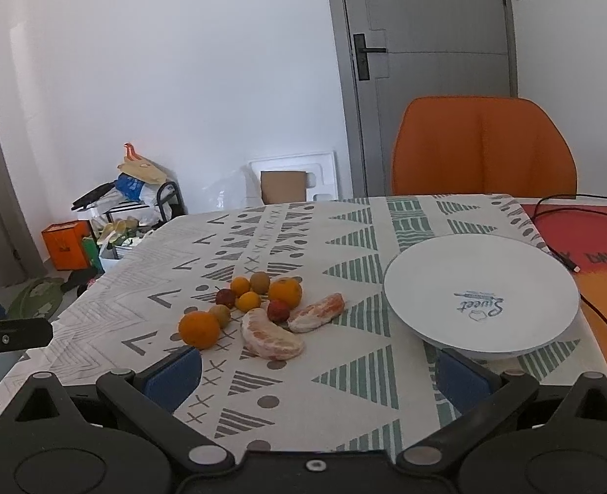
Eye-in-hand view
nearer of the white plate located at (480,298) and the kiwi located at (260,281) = white plate
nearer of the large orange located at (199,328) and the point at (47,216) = large orange located at (199,328)
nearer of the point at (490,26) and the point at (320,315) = point at (320,315)
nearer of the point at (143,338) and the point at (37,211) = point at (143,338)
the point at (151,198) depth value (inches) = 73.7
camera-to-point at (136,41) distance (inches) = 66.9
